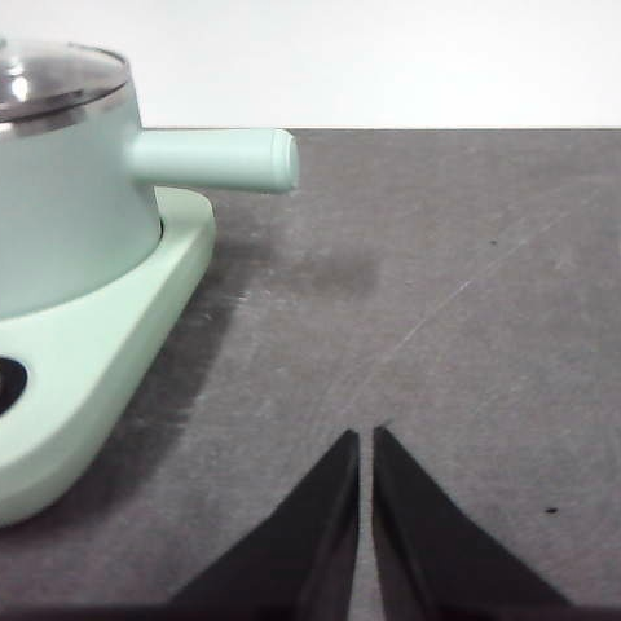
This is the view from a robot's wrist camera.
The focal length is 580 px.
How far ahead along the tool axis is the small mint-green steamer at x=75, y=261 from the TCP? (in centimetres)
17 cm
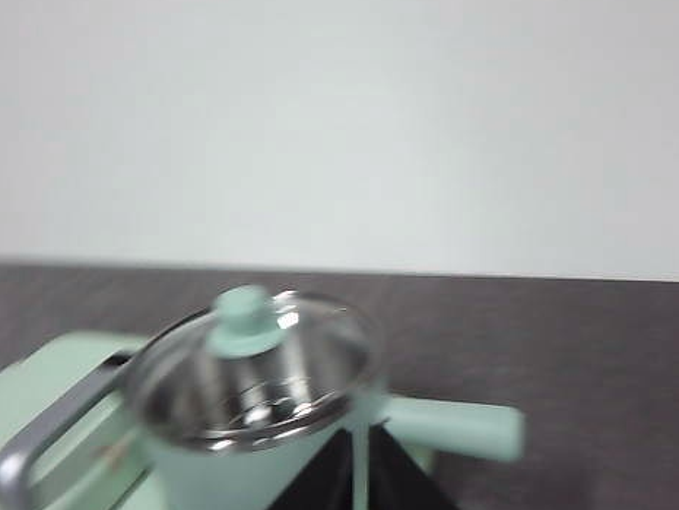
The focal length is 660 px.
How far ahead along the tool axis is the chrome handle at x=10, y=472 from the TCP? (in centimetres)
21 cm
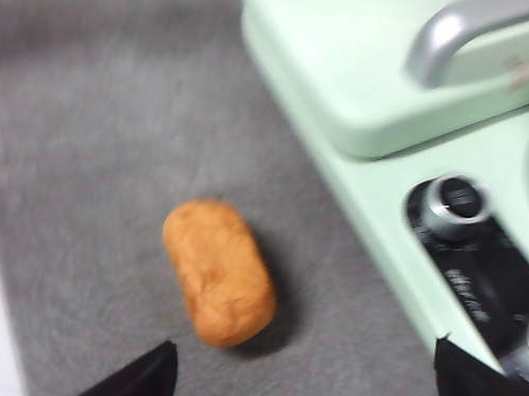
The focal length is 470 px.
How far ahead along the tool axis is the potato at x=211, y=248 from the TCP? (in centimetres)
14 cm
